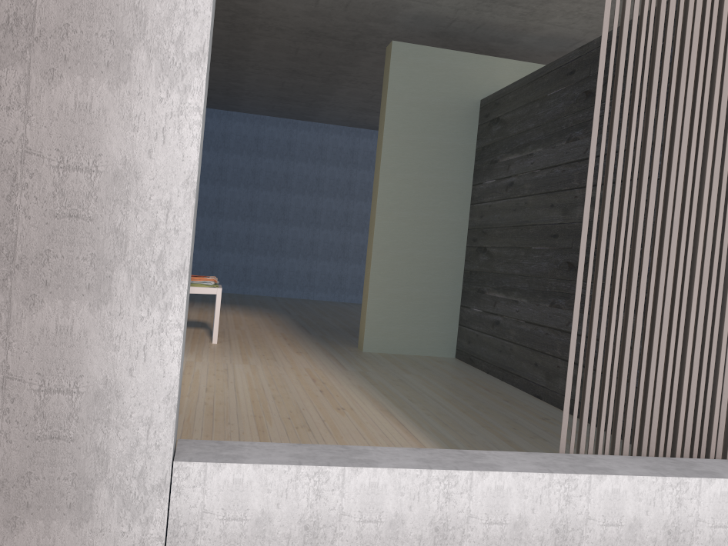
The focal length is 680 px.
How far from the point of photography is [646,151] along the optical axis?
80.5 inches

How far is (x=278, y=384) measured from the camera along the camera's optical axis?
3.90 metres

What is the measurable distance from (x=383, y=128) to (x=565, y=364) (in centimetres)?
249

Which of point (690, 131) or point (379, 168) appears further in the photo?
point (379, 168)

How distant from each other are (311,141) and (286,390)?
24.2ft

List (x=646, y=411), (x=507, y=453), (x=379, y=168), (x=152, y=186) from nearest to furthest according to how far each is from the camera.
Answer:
(x=152, y=186)
(x=507, y=453)
(x=646, y=411)
(x=379, y=168)

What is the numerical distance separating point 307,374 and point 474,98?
278cm

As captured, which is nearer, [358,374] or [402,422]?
[402,422]

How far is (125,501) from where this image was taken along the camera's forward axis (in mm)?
1563

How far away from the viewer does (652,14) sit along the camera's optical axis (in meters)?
2.03

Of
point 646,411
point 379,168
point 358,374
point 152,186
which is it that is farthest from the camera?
point 379,168

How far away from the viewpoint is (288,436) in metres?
2.84

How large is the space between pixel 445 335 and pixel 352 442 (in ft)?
9.57

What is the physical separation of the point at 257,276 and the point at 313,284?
0.89m

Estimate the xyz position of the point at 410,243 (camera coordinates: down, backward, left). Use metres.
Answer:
(-0.24, -5.57, -0.38)

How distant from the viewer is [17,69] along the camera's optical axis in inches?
58.0

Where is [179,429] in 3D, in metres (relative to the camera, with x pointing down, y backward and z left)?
(0.64, -2.79, 0.76)

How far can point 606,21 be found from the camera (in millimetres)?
1995

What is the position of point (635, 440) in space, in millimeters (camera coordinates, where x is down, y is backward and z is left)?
(506, -2081, -820)

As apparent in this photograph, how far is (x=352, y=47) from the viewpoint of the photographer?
21.6 feet

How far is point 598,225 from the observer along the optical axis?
374cm

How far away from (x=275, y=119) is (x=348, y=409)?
7.78m

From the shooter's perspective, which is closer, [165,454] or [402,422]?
[165,454]
